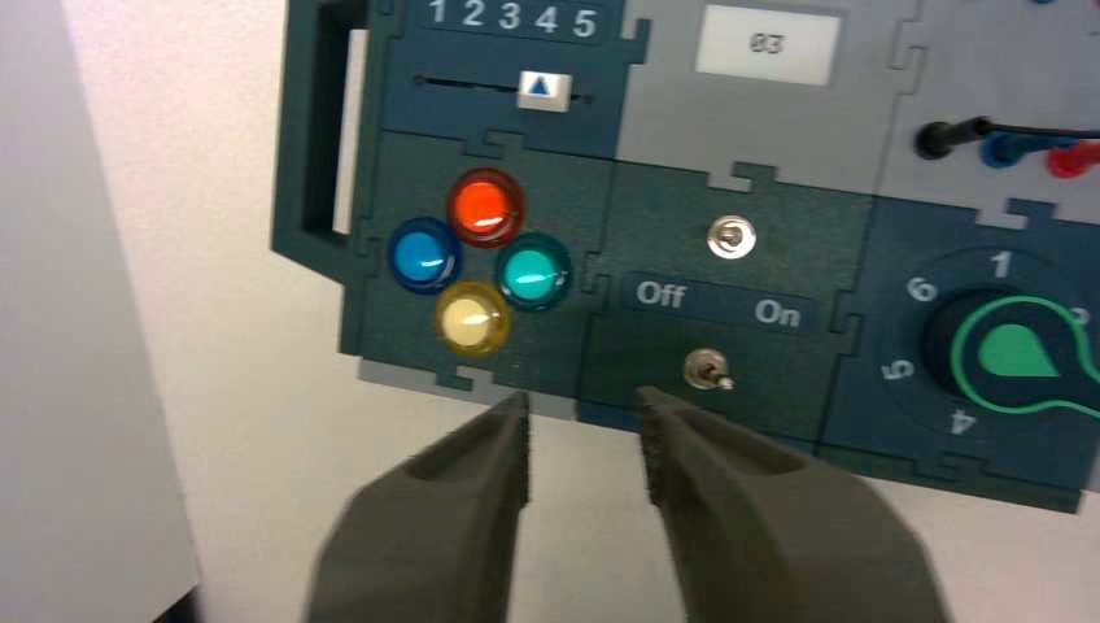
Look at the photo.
What would you say the width of the bottom switch at (703, 373) is?
approximately 0.7 inches
